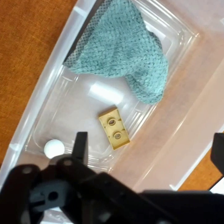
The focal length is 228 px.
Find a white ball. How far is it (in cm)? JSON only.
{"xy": [54, 148], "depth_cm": 41.8}
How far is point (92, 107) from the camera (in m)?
0.420
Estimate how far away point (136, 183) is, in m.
0.437
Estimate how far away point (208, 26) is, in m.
0.375
